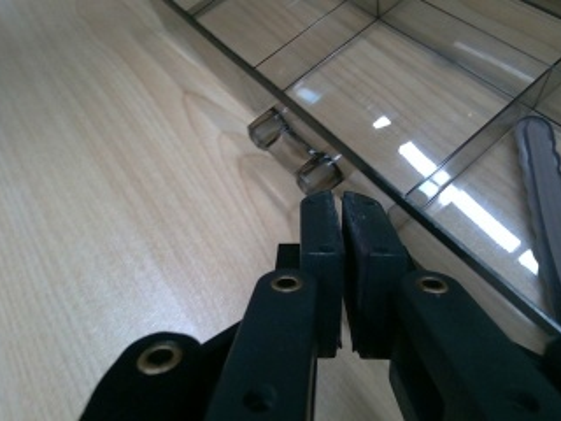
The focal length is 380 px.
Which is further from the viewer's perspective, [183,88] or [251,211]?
[183,88]

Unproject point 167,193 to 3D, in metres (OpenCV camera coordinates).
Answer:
(-0.041, -0.006, 0.142)

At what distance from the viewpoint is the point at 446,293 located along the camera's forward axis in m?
0.064

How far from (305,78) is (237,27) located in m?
0.049

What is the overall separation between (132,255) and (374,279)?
0.300 feet

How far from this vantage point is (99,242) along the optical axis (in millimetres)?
139

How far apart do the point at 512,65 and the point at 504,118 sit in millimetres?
25

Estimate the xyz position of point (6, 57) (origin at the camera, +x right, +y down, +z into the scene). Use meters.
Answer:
(-0.141, -0.079, 0.206)

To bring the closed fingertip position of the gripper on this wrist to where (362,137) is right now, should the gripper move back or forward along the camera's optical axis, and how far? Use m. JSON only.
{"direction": "forward", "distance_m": 0.022}

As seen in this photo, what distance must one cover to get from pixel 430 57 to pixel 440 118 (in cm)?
3.0

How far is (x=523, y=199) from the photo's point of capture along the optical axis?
0.110 metres

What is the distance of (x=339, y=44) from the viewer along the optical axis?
157 mm

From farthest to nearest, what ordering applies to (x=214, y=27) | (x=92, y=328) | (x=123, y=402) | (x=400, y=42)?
(x=214, y=27)
(x=400, y=42)
(x=92, y=328)
(x=123, y=402)

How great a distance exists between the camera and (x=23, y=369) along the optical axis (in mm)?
123

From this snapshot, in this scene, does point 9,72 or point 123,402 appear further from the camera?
point 9,72

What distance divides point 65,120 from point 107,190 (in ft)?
0.161

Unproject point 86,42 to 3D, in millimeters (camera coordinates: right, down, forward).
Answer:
(-96, -84, 196)

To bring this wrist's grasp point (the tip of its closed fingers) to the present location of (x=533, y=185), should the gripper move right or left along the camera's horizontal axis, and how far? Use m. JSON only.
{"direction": "right", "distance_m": 0.058}

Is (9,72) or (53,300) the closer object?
(53,300)

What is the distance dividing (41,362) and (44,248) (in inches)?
1.60

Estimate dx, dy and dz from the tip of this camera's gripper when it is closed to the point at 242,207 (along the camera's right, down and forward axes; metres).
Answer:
(-0.029, -0.007, 0.020)

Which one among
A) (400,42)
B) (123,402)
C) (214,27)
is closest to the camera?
(123,402)

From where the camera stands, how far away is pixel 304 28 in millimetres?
166

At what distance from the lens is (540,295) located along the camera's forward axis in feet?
0.319

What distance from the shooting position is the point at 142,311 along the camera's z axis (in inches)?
4.83

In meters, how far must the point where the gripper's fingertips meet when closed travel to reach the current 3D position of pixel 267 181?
0.035

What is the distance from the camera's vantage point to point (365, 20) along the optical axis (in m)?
0.160
